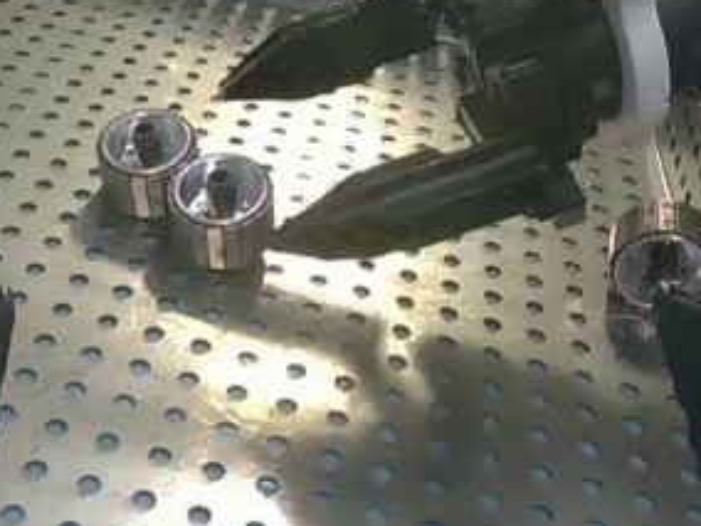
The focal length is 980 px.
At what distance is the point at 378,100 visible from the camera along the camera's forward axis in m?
0.435

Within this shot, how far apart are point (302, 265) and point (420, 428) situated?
77 mm

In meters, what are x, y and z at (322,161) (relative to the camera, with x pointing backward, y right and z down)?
(-0.387, -0.013, -0.040)

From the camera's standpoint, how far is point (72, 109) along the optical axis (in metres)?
0.384

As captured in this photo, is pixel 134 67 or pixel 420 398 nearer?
pixel 420 398

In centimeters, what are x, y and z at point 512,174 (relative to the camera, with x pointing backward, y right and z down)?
(-29.8, 4.7, -2.7)

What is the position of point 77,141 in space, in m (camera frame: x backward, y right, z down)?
(-0.368, -0.107, -0.047)

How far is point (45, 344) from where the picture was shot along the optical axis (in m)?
0.282

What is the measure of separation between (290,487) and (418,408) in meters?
0.051

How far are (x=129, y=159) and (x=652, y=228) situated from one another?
0.605 ft

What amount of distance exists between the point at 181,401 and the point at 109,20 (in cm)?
24.7

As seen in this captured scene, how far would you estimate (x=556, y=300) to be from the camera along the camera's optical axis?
0.346 metres

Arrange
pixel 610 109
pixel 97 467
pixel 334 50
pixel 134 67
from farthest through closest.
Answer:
pixel 134 67, pixel 334 50, pixel 610 109, pixel 97 467

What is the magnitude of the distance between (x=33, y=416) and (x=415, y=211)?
0.129 metres

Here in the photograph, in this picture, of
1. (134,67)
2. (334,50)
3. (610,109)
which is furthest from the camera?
(134,67)

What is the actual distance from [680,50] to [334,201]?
0.111m

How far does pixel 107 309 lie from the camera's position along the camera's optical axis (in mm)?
297

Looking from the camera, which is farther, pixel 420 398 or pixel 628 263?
pixel 628 263

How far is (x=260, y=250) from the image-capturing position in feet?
1.080

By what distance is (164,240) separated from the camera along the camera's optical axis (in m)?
0.329

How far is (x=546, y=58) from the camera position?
0.290 meters

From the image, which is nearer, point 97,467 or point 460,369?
point 97,467

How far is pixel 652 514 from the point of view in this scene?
0.915ft
